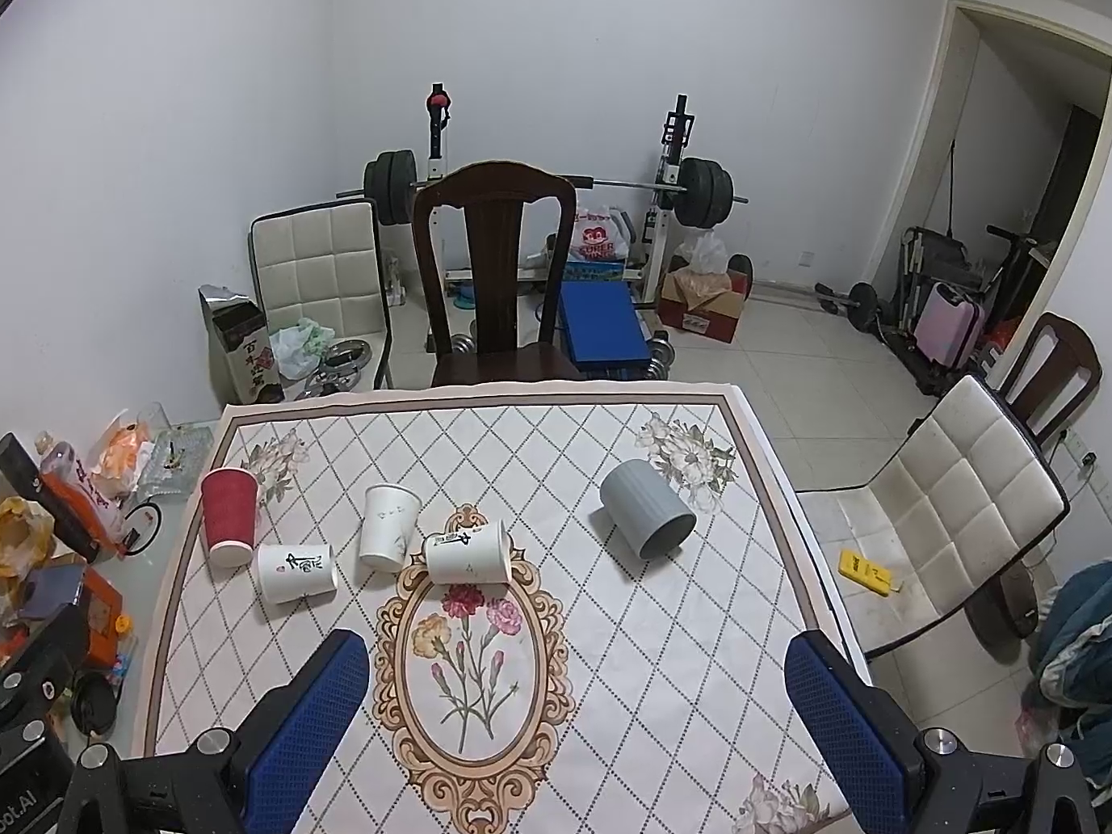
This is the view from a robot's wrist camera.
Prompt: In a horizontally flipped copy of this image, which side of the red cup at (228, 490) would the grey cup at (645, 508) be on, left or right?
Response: left

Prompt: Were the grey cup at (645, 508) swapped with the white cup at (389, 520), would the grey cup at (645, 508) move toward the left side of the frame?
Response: yes

